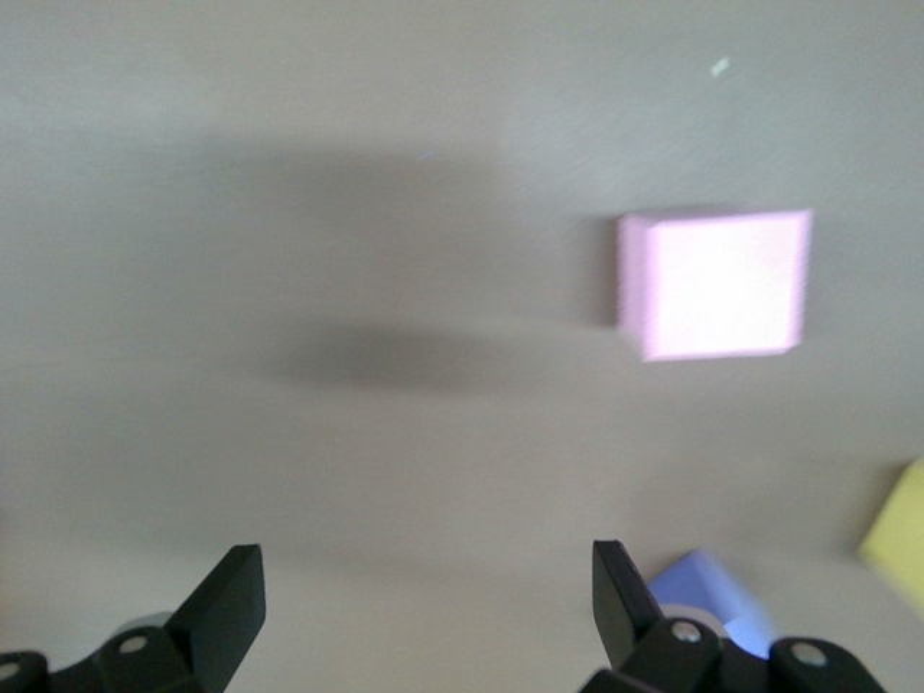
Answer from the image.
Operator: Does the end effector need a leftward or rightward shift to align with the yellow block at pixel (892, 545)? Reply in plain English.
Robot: The yellow block at pixel (892, 545) lies to the gripper's right.
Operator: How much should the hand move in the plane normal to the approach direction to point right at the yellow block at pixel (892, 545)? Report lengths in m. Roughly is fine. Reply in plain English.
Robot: The sideways and vertical offset from the gripper's axis to the yellow block at pixel (892, 545) is 0.25 meters right and 0.07 meters down.
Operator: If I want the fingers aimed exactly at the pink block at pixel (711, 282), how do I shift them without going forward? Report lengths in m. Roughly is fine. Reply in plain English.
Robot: You point straight at the pink block at pixel (711, 282) after moving 0.12 meters right and 0.08 meters up.
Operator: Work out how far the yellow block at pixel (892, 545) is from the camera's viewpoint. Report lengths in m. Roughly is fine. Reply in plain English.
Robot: The depth at the yellow block at pixel (892, 545) is 0.31 meters.
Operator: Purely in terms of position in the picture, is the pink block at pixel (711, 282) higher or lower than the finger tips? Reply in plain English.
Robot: In the picture, the pink block at pixel (711, 282) appears higher than the finger tips.
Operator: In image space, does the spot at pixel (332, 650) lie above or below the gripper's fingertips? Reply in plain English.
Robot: The spot at pixel (332, 650) appears below the gripper's fingertips in the photo.
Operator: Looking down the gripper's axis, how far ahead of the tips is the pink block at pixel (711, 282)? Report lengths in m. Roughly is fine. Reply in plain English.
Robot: Only counting the approach direction, the pink block at pixel (711, 282) is forward of the fingertip plane by 0.09 meters.
